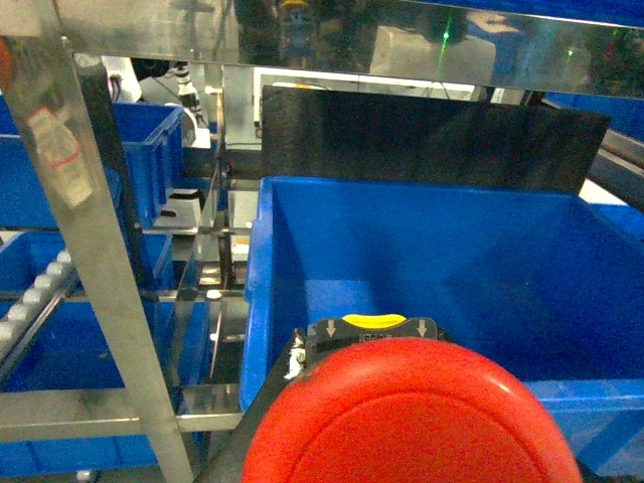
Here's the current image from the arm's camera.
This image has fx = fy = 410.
I need the actual distance from point column 479, row 369 to the red button @ column 413, row 418, not the on-screen one. In centimetres, please. Round it. Answer in a sentence.
Answer: As the crow flies, point column 479, row 369 to the red button @ column 413, row 418 is 3 cm.
What's the distance to the red button @ column 413, row 418 from the camera position (centimetres)? Round it. Answer in a sentence.
Answer: The range from the camera to the red button @ column 413, row 418 is 7 cm.
Can you estimate how far point column 65, row 229 is from point column 279, row 94 (centimetres)? Round it. Answer in a sentence.
Answer: The straight-line distance between point column 279, row 94 and point column 65, row 229 is 32 cm.
Would you say point column 494, row 168 is behind point column 225, row 189, depth-wise, from the camera's view?
Answer: no
Estimate how far from the lens point column 105, row 96 is. In centimetres, please. Round it. Answer in a sentence.
Answer: Point column 105, row 96 sits 23 cm from the camera.
Length of the straight line joining point column 494, row 168 and point column 105, row 96 (centimetres)? Round it. Answer in a sentence.
Answer: In the real scene, point column 494, row 168 and point column 105, row 96 are separated by 49 cm, point to point.
